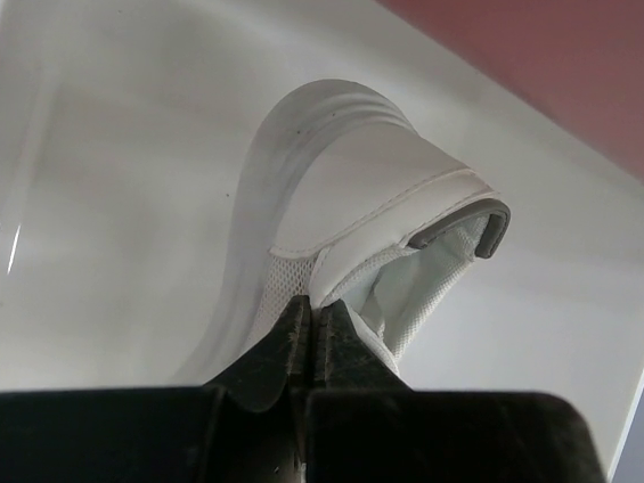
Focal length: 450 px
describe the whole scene A white shoe with mesh sides and grey trim at its opening is in the middle of the view, partly hidden by the black gripper fingers at the bottom. It sits on a plain, slightly glossy white surface. A dull red area fills the top right corner.
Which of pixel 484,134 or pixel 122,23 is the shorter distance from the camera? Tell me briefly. That's pixel 122,23.
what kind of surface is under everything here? It's a smooth, plain white surface with a slight sheen.
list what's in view white shoe, black gripper fingers, white surface, reddish area at top right
